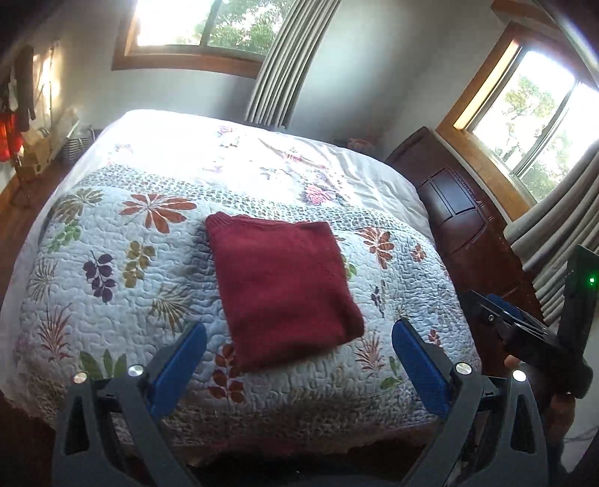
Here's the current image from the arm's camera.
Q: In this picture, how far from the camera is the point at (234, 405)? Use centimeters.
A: 30.6 cm
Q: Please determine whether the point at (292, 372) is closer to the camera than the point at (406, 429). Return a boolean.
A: true
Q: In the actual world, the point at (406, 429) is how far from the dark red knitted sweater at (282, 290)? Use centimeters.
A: 57.4 cm
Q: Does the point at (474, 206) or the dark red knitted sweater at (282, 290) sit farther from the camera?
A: the point at (474, 206)
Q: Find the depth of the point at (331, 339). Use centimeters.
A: 35.0 cm
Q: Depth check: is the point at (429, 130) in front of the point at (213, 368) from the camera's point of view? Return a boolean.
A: false
